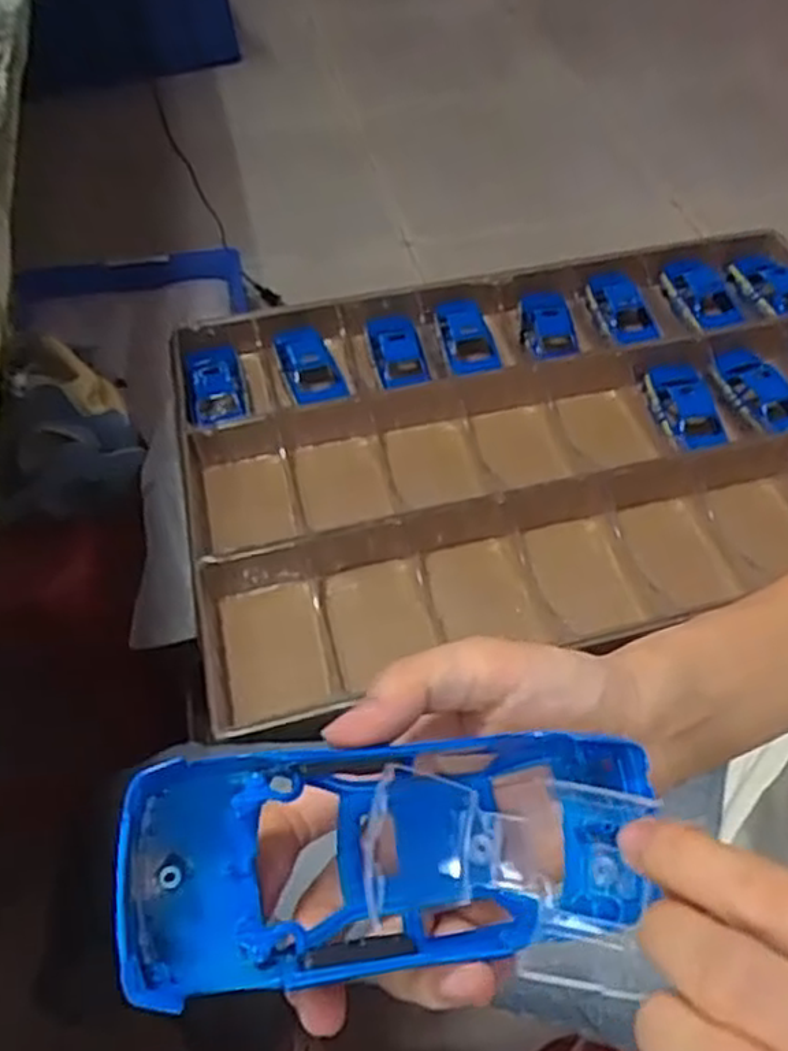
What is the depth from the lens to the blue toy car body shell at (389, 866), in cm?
23.1
